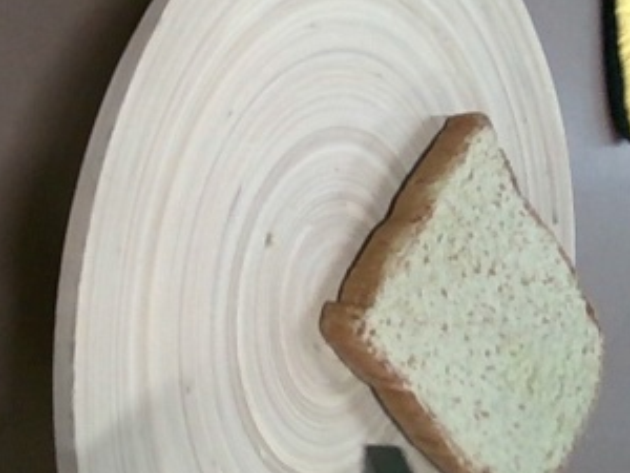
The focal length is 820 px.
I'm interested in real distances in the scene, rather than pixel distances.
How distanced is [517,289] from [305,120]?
0.437 feet

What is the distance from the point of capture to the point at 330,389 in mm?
307

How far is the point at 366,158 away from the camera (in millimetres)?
318

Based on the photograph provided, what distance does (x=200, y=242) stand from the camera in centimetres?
23.7

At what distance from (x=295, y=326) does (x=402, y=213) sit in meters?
0.068

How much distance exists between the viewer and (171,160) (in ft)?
0.700

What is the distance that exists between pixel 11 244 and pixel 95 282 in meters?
0.038

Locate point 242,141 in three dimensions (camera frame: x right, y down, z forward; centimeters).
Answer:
(-2.3, -2.9, 25.1)

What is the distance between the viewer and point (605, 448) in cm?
62.3

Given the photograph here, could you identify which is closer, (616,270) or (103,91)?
(103,91)

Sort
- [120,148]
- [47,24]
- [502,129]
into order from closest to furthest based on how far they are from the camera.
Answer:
[120,148] < [47,24] < [502,129]

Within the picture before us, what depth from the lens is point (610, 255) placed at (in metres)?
0.623

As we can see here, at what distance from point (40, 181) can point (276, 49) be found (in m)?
0.087

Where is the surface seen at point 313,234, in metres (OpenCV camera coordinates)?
(-0.001, -0.001, 0.295)

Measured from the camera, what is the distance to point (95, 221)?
0.179 meters

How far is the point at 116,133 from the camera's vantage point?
7.19 inches

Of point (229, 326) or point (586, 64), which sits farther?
point (586, 64)
